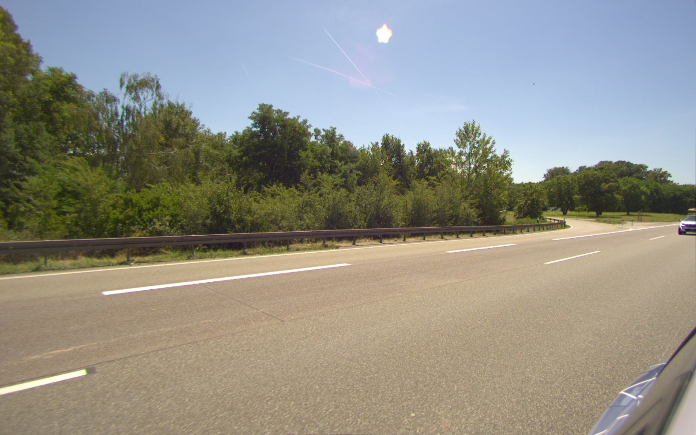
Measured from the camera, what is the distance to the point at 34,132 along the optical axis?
31.6 metres

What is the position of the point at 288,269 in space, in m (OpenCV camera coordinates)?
(-1.52, 1.50, 10.01)

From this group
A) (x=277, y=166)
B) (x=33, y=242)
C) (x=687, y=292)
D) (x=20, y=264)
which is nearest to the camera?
(x=687, y=292)

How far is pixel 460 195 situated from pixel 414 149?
3818 centimetres

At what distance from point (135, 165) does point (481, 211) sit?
27635mm

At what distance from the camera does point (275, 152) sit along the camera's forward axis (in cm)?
3610

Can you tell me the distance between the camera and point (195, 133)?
35.4 m

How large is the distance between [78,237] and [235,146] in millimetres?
26561

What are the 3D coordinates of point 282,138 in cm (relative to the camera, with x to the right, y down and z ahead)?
(-617, -727, 3647)

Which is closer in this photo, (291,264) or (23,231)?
(291,264)

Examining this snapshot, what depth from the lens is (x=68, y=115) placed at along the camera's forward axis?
80.6 feet

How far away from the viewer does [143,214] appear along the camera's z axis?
13.5 meters

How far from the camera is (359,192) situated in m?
24.0

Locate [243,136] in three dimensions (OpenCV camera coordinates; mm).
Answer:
(-10389, -7691, 37371)

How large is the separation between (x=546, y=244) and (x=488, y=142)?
19.1 m

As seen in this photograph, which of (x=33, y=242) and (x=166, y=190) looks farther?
(x=166, y=190)

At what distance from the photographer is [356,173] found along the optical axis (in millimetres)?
42679

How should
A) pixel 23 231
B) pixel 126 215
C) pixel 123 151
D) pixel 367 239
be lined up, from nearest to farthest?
pixel 23 231 < pixel 126 215 < pixel 367 239 < pixel 123 151

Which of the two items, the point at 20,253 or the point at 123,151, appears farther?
the point at 123,151

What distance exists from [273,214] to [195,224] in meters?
3.91

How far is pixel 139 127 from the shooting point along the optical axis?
25123 millimetres

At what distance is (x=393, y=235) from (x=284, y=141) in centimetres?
1863

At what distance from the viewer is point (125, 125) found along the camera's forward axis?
1048 inches
